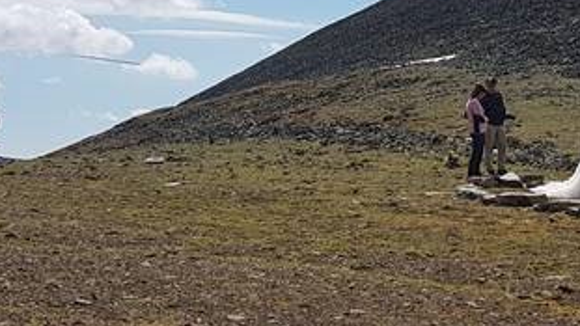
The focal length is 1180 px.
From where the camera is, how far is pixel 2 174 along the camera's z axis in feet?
105

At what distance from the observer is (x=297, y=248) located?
18526 mm

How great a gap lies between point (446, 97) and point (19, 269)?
38702 millimetres

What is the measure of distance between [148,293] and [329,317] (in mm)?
2259

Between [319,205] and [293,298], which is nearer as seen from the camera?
[293,298]

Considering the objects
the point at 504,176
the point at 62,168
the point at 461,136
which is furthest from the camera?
the point at 461,136

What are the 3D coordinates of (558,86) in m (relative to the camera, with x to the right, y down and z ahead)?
(12.26, -3.49, 53.47)

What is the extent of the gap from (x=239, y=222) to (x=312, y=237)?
2.24 meters

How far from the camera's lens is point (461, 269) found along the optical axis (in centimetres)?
1694

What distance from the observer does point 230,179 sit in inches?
1186

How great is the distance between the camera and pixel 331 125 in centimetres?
4808

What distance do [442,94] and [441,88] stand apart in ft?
6.66

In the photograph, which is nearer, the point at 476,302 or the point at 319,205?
the point at 476,302

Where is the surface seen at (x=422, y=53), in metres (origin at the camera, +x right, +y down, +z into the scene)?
(8.62, -7.16, 76.34)

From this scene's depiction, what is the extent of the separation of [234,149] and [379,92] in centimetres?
1894

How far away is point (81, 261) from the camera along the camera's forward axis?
15884 mm

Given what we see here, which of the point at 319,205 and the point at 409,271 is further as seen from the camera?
the point at 319,205

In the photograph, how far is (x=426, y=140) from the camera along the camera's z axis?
1599 inches

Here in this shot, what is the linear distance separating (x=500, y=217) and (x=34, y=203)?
30.4 ft

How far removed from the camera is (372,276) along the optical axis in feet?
52.4

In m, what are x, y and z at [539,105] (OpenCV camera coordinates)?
(10.25, -2.37, 48.07)

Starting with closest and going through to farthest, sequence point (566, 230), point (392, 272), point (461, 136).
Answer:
point (392, 272) → point (566, 230) → point (461, 136)

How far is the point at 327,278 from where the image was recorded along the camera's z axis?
1552cm
